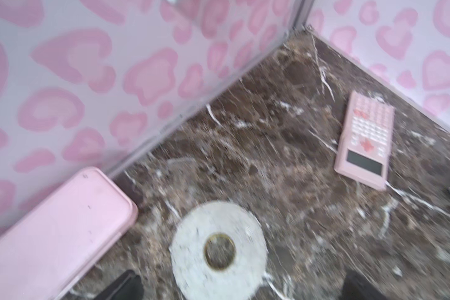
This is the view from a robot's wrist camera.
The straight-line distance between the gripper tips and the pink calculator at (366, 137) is 34.2 centimetres.
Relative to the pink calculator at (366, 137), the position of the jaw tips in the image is lower.
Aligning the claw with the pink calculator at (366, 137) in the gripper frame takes 20.9 centimetres right and 3.6 centimetres down.
